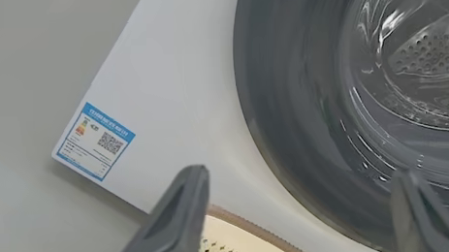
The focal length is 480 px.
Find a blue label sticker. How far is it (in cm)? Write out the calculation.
Pixel: (97, 141)
Edge pixels: (71, 128), (117, 158)
Size in pixels = √((117 - 71)² + (158 - 128)²) = 55 px
Actual size ≈ 6.2 cm
Depth = focal length · actual size / size in pixels = 480 · 6.2 / 55 = 54.1 cm
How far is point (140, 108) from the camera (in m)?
0.524
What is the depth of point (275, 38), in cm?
43.0
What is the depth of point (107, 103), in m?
0.527
